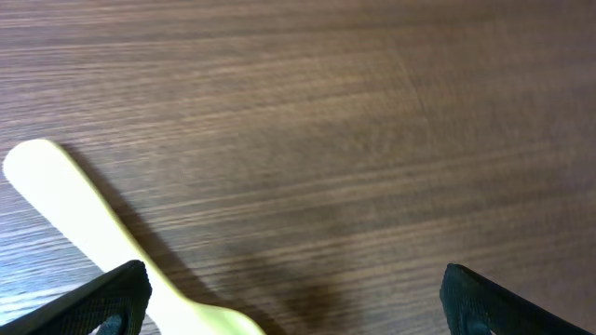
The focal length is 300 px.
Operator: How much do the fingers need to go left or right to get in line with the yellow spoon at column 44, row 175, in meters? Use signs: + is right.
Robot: -0.112
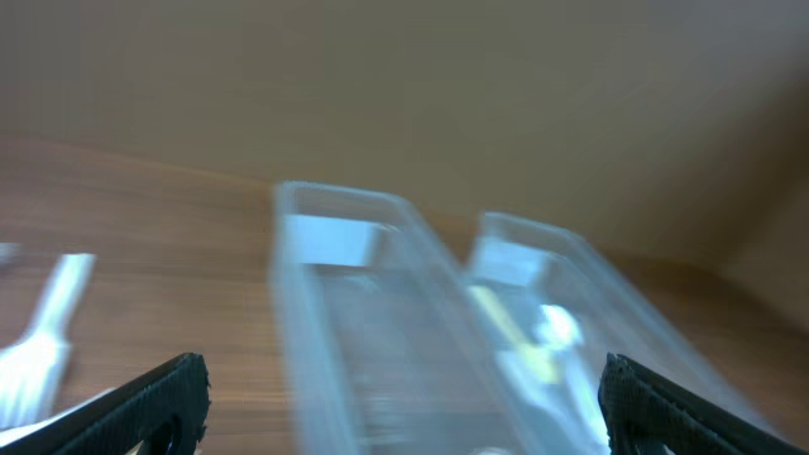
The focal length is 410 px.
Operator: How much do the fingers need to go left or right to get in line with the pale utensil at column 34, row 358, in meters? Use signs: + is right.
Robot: -0.236
